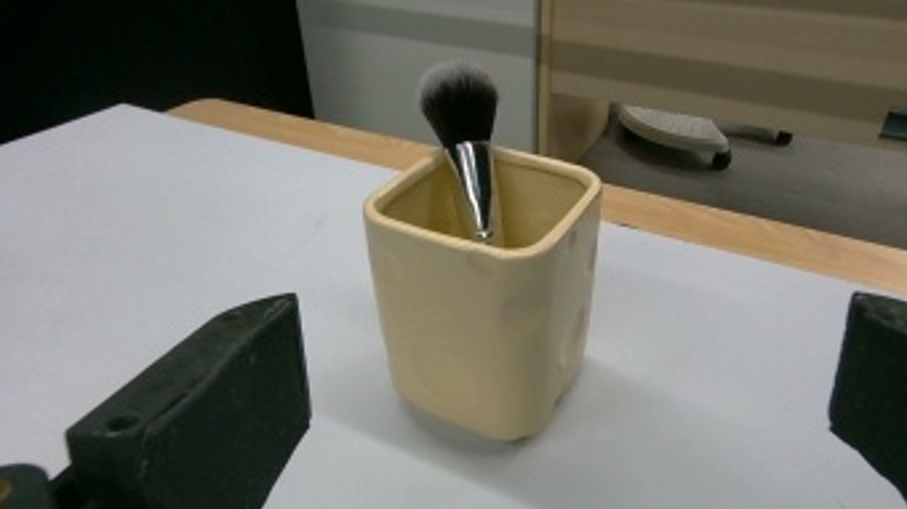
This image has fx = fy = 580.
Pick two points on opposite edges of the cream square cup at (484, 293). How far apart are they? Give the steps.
Actual span ≈ 9.2 cm
Endpoints: (377, 293), (590, 293)
Span in the image = 590 - 377 = 213 px
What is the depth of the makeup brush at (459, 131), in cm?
25.0
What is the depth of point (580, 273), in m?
0.24
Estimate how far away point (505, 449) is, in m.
0.27
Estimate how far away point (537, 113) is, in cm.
157.5
